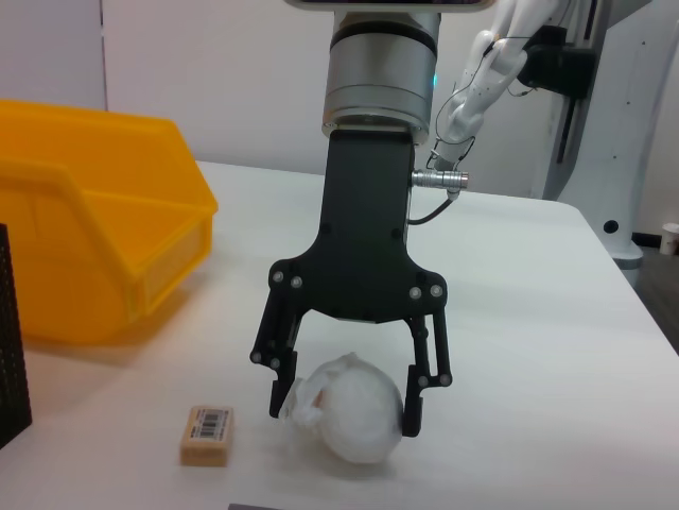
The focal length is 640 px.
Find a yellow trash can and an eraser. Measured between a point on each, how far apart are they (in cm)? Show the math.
Yellow trash can: pixel (109, 206), depth ≈ 49.8 cm
Eraser: pixel (206, 441), depth ≈ 31.8 cm
Offset across the image ≈ 16.9 cm
Depth offset = 49.8 - 31.8 = 18.0 cm
Distance = sqrt(offset across the image^2 + depth offset^2) = sqrt(16.9^2 + 18.0^2) = 24.7 cm
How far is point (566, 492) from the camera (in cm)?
32.6
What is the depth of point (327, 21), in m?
0.794
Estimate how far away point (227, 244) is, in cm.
58.7
